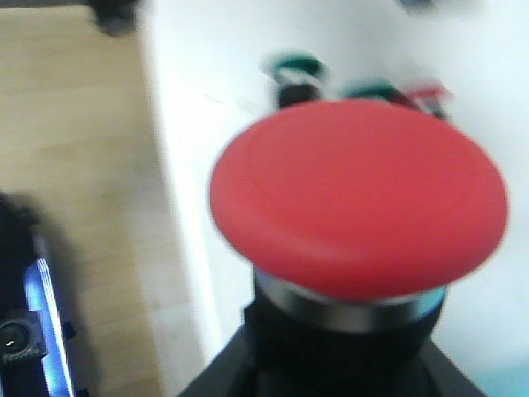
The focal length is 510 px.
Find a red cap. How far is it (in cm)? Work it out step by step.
Pixel: (358, 199)
Edge pixels: (210, 200), (507, 200)
Size in pixels = 507 - 210 = 297 px
Real size ≈ 4.4 cm
Distance = focal length * real size / size in pixels = 510 * 4.4 / 297 = 7.6 cm
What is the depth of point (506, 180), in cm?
38.7
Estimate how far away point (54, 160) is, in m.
1.05
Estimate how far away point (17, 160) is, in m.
1.03
